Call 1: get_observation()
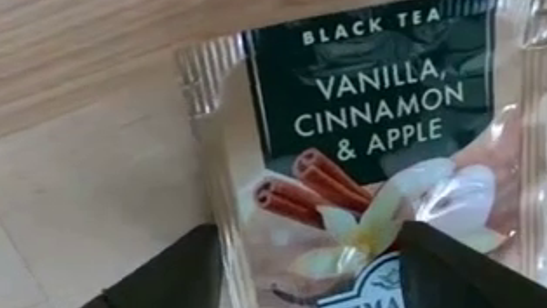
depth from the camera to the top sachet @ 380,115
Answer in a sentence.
The depth is 0.084 metres.
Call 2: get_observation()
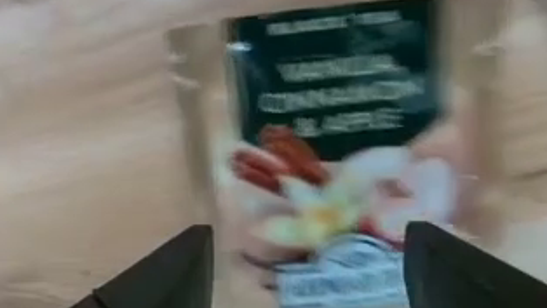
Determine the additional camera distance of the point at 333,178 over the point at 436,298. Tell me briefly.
0.027 metres farther.
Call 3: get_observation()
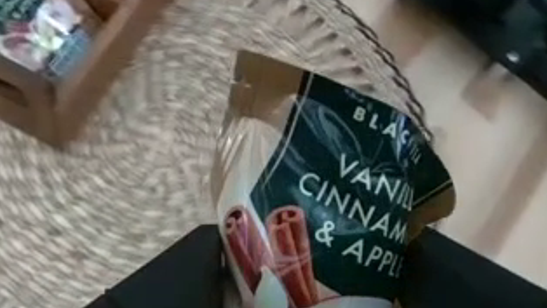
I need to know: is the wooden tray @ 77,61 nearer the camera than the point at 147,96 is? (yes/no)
Yes
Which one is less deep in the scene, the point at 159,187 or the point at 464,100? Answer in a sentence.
The point at 159,187 is closer to the camera.
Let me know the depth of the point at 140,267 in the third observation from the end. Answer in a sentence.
That's 0.085 metres.
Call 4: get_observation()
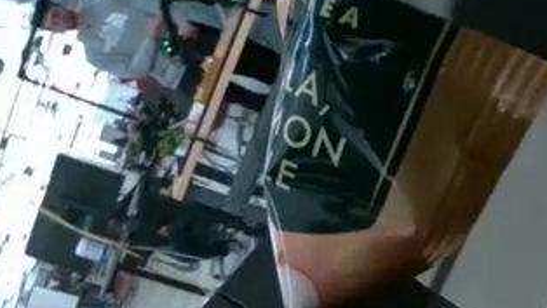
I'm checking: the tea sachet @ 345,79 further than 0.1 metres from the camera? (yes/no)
No
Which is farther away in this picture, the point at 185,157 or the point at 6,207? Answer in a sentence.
The point at 6,207 lies farther out.
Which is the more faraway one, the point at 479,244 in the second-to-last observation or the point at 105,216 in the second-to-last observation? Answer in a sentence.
The point at 479,244 in the second-to-last observation is more distant.
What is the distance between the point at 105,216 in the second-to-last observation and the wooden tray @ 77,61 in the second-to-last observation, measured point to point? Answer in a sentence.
That's roughly 0.089 metres.
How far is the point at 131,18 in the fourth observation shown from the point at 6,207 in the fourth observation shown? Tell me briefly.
Roughly 1.470 metres.
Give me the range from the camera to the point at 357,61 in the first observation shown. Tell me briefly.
Estimated at 0.082 metres.
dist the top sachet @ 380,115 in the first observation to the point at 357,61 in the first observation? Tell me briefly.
Around 0.009 metres, point to point.
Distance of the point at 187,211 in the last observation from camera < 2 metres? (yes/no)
No
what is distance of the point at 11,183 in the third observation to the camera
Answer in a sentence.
It's roughly 0.317 metres from the lens.
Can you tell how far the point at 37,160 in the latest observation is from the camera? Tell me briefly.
Estimated at 3.614 metres.
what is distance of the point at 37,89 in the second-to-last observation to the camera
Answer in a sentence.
It's 0.283 metres away.
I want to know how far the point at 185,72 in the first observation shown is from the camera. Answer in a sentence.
The point at 185,72 in the first observation shown sits about 0.079 metres away.
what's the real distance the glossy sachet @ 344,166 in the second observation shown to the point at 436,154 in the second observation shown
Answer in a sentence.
They're about 0.019 metres apart.
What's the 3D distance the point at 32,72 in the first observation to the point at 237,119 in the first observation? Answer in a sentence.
I'd say 0.028 metres.
